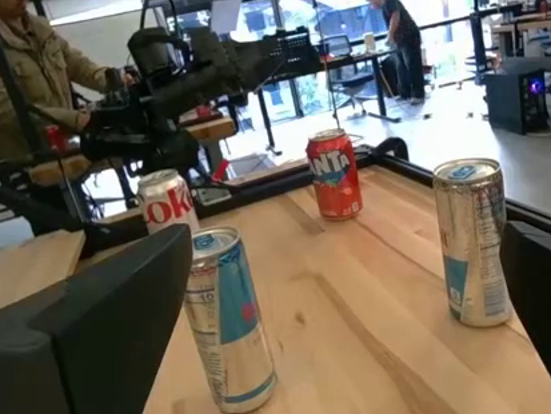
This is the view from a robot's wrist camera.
- Which direction, right or left, would the silver can at pixel x=472, y=262 travel in this view if relocated to the gripper's other side?
= left
- In a swap of the silver can at pixel x=472, y=262 and the white-blue can at pixel x=227, y=322, is the white-blue can at pixel x=227, y=322's trip across the image toward the right or left?
= right
